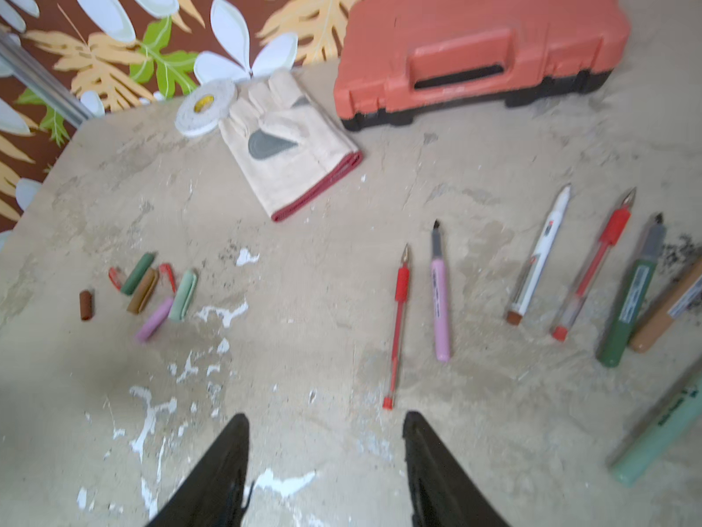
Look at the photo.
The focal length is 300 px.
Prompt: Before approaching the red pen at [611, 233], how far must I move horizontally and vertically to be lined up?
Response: right by 22.5 cm / up by 0.4 cm

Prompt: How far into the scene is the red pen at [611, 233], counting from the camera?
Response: 23.1 cm

